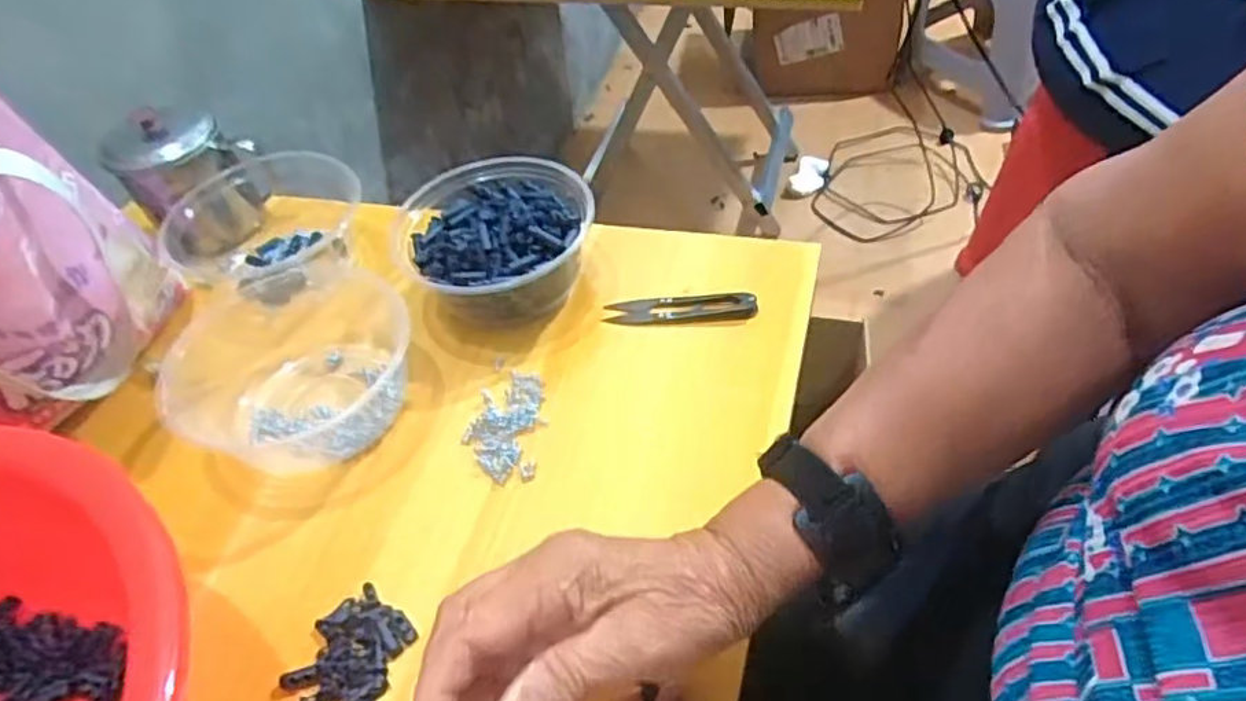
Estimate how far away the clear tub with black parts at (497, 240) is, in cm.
53.8
